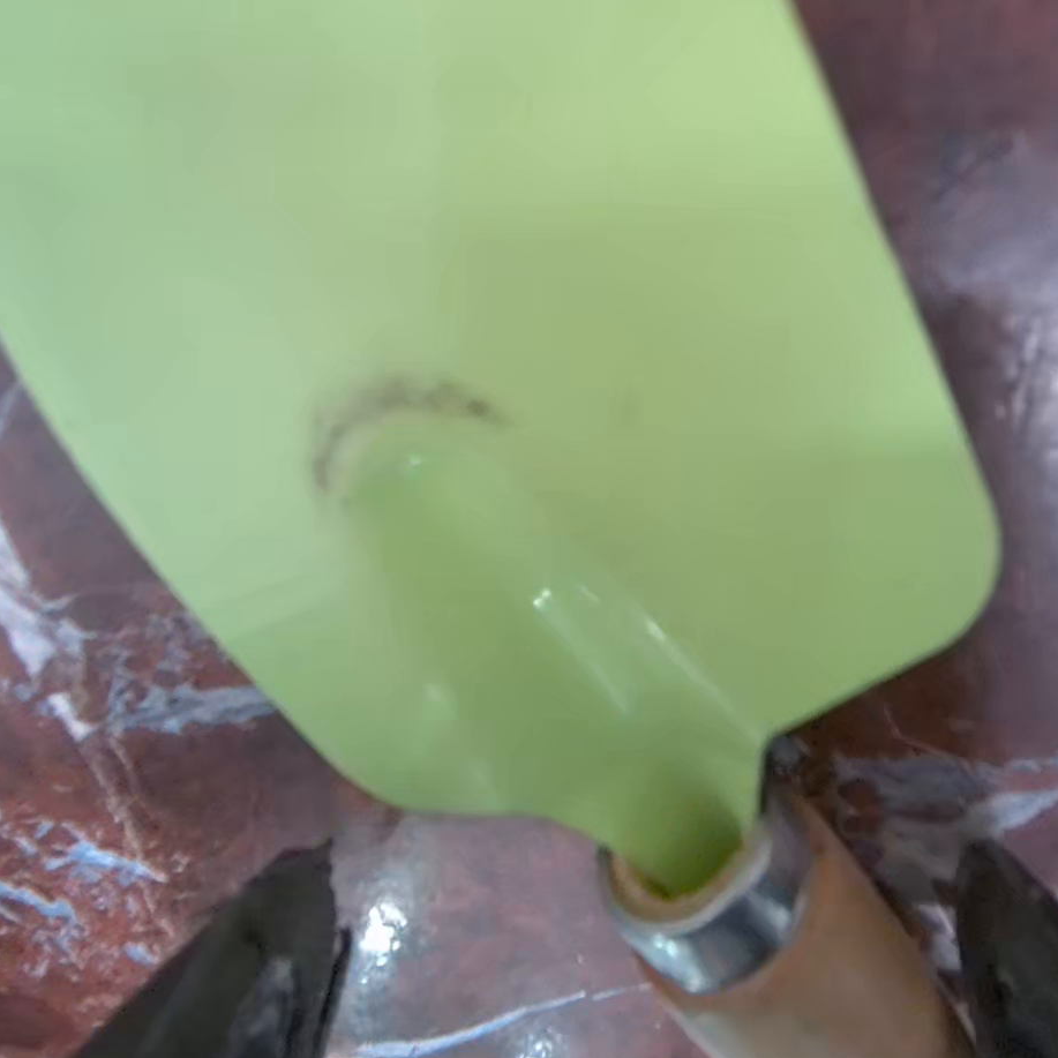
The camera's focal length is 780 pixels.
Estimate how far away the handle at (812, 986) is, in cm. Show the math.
Actual size ≈ 2.4 cm
Opposite edges: (715, 1057), (898, 924)
Size in pixels = √((898 - 715)² + (1057 - 924)²) = 226 px
Depth = focal length × actual size / size in pixels = 780 × 2.4 / 226 = 8.3 cm
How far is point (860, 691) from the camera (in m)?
0.084
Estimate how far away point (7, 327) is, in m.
0.072
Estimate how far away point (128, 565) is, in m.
0.084
